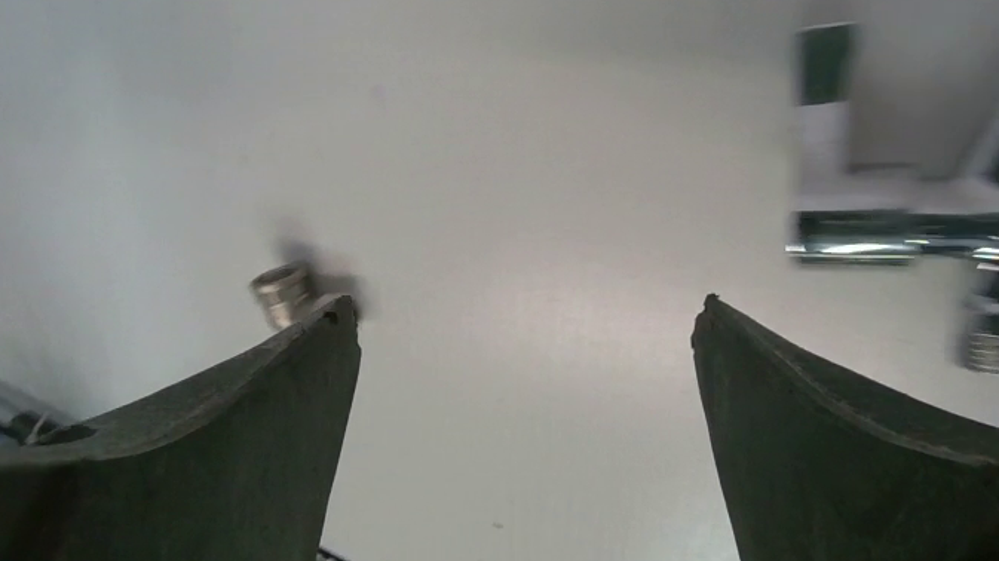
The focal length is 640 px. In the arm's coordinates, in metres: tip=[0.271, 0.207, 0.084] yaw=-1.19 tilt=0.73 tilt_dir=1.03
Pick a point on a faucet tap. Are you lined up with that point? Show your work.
Faucet tap: at (924, 211)
Spot straight below the gripper: (639, 221)
Offset right in the picture ~ 0.080 m
Offset up in the picture ~ 0.017 m
Picture right, in the arm's axes = (cos(yaw), sin(yaw)) = (cos(-1.19), sin(-1.19)) = (0.372, -0.928)
Picture up, in the arm's axes = (-sin(yaw), cos(yaw)) = (0.928, 0.372)
Move = offset right * picture right + offset up * picture up = 0.080 * (0.372, -0.928) + 0.017 * (0.928, 0.372) = (0.046, -0.068) m
Target = tip + move = (0.271, 0.207) + (0.046, -0.068) = (0.317, 0.139) m
Distance to move = sqrt(0.046**2 + (-0.068)**2) = 0.082 m
Lined up (within 0.02 m)? 0.082 >= 0.02, so no
